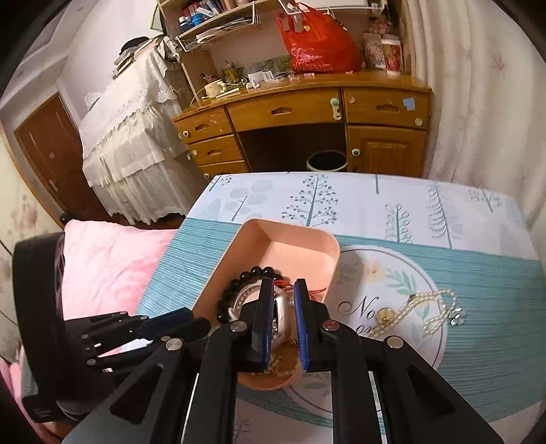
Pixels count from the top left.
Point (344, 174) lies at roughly 13.4 in from the camera.
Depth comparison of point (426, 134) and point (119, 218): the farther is point (119, 218).
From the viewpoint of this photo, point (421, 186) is 11.1 in away.
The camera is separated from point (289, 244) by 10.6 in.
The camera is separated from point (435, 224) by 9.2 in.
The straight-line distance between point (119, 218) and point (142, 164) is 54.7 in.
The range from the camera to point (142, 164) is 48.5 in.
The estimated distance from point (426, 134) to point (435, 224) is 26.9 in.
